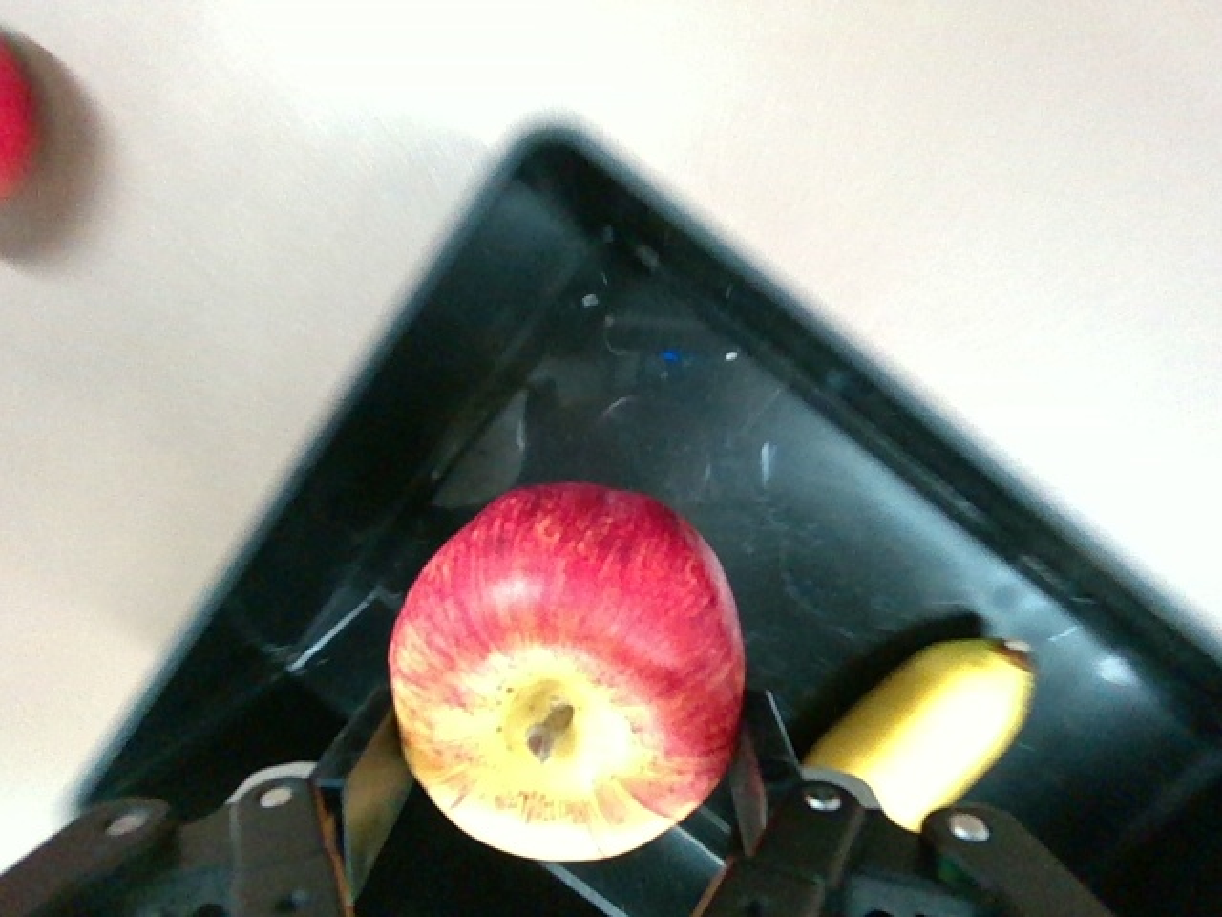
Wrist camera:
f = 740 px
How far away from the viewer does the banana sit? About 24.1 centimetres
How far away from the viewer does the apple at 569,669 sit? About 13.0 centimetres
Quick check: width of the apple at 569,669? About 6.7 centimetres
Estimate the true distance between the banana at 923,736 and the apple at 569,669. About 16.4 centimetres
